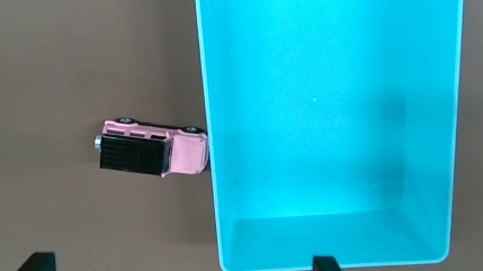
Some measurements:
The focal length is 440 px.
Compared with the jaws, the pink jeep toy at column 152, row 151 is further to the left in the image.
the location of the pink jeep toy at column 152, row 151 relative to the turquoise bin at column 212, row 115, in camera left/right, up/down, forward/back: 6.8 cm to the left, 4.2 cm down and 5.3 cm forward
